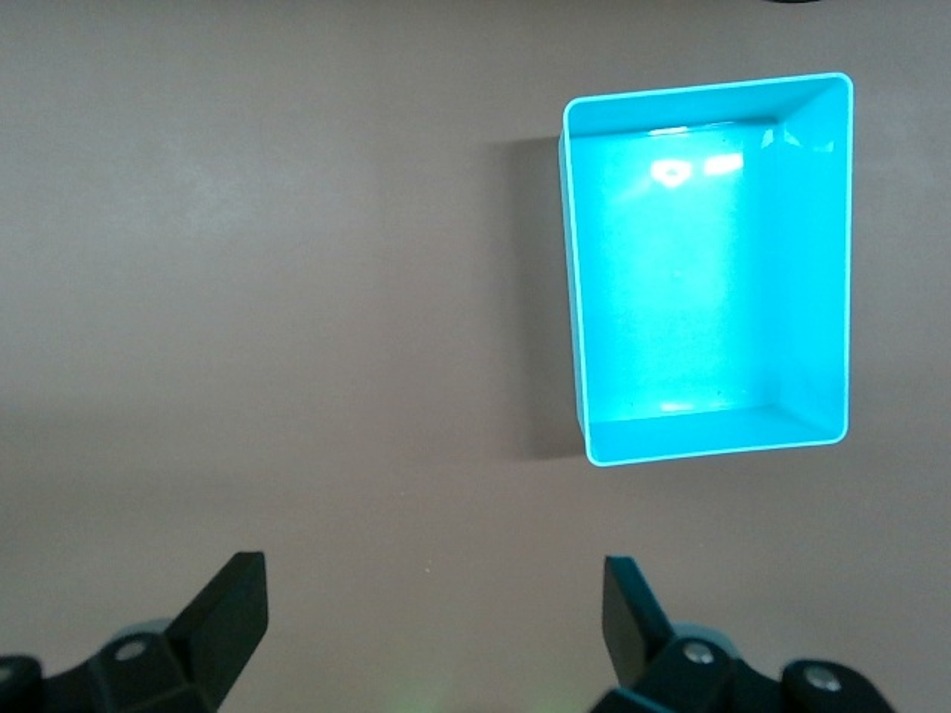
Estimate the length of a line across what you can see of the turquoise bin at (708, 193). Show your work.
Physical size ≈ 32.3 cm
Opposite edges: (703, 86), (728, 453)
Apparent size = √((728 - 703)² + (453 - 86)²) = 368 px
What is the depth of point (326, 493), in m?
0.637
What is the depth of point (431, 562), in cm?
65.2
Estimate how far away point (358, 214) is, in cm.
58.4
